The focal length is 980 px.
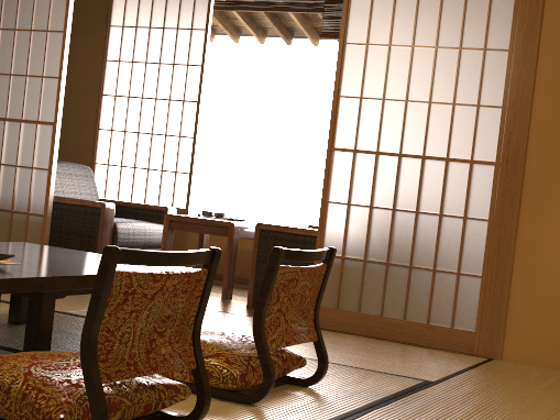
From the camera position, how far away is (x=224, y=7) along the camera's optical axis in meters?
7.77

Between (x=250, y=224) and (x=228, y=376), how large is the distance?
10.6 ft

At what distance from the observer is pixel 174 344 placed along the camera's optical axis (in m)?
2.79

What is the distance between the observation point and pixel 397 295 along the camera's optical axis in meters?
7.64

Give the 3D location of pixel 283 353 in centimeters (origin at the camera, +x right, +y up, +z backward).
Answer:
(1, -54, -367)

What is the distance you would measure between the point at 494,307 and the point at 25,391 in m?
2.93

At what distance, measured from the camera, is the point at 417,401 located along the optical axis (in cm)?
365

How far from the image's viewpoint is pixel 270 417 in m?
3.16

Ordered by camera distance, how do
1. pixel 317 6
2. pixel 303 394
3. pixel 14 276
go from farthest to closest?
pixel 317 6, pixel 303 394, pixel 14 276

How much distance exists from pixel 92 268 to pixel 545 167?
2.37 m

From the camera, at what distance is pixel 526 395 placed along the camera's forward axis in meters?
4.03

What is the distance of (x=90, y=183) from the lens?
7386 millimetres

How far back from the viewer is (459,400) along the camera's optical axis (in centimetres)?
375

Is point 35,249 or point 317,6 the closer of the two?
point 35,249

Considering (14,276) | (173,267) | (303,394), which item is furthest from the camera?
(173,267)

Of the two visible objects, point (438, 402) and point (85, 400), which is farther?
point (438, 402)

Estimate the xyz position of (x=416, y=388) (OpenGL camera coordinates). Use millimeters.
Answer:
(553, -725, -3922)

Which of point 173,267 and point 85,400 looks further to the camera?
point 173,267

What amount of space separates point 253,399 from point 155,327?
72 cm

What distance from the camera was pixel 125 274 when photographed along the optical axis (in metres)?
2.55

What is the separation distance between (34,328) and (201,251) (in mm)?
1012

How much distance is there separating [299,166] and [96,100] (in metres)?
6.18

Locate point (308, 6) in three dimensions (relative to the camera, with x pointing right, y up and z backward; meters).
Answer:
(0.22, 1.55, -7.44)
